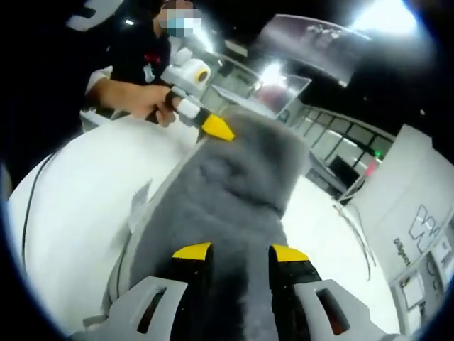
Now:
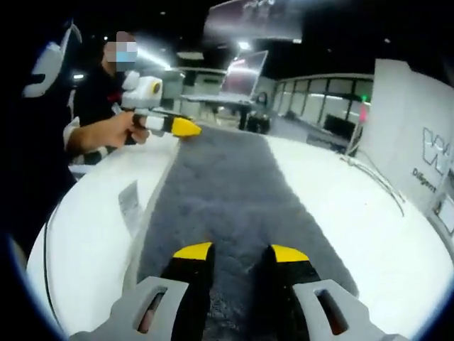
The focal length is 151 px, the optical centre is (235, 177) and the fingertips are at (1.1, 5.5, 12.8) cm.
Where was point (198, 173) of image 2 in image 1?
[208, 180]
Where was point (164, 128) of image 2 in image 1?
[197, 119]
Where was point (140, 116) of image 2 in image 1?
[174, 95]
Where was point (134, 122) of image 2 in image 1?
[166, 99]
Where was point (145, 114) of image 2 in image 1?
[182, 95]
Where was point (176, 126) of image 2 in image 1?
[210, 123]
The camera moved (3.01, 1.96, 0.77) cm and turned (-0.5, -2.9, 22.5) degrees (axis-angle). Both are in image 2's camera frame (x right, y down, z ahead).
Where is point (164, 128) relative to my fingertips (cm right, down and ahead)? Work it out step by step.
Match in image 1: (197, 119)
Lens distortion: too large to triangulate
Estimated depth ~ 22.6 cm
Right of the camera ~ -12.0 cm
Down from the camera ~ -8.3 cm
Offset = (right, down, depth) - fingertips = (-12.0, -8.3, 22.6) - (1.1, 5.5, 12.8) = (-13.1, -13.8, 9.8) cm
Would closing now pinch that exact spot? no
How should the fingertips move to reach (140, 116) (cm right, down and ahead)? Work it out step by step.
Match in image 1: (174, 95)
Lens distortion: too large to triangulate
Estimated depth ~ 21.0 cm
Right of the camera ~ -16.8 cm
Down from the camera ~ -10.6 cm
Offset = (right, down, depth) - fingertips = (-16.8, -10.6, 21.0) - (1.1, 5.5, 12.8) = (-17.9, -16.1, 8.2) cm
Would closing now pinch that exact spot? no
